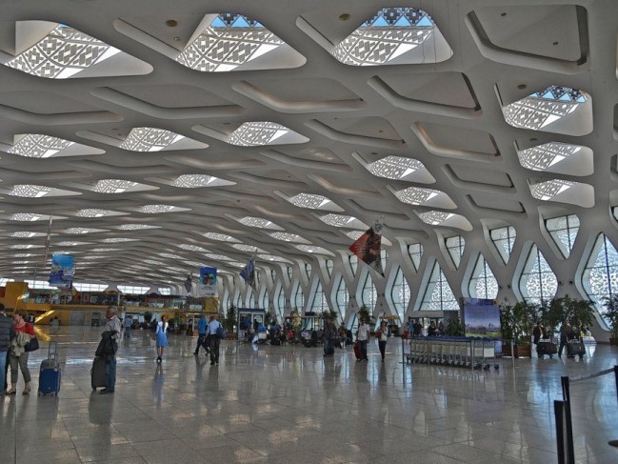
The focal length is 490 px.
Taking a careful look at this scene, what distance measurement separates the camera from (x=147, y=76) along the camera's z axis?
12581mm

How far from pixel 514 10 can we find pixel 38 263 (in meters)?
68.5

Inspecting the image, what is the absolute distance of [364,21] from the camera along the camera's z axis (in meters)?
10.8

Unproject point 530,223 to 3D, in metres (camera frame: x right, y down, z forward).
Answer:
(12.09, -0.47, 27.10)

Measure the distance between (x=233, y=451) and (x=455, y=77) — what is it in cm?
1226

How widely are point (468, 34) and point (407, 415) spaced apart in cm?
824

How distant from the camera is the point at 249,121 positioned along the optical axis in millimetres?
16384

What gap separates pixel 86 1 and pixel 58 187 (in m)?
18.0

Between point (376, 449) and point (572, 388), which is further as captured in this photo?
point (572, 388)

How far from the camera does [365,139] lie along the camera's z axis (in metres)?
18.7

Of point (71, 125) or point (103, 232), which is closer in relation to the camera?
point (71, 125)

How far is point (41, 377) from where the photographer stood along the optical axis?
7.85m

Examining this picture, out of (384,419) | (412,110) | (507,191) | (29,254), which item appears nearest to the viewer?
(384,419)

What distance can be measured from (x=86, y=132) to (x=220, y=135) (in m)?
4.98

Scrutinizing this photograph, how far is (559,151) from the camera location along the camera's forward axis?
20272 mm

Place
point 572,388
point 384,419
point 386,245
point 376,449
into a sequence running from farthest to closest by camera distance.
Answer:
point 386,245 → point 572,388 → point 384,419 → point 376,449

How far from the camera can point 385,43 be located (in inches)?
479

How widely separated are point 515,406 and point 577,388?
2632mm

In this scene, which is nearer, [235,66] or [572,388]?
[572,388]

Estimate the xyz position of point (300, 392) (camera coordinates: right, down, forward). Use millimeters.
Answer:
(-154, 2827, 8656)

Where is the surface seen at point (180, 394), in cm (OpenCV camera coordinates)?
(-217, 275, 821)

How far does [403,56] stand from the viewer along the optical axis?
12186mm

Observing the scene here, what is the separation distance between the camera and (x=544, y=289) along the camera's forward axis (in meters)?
28.9
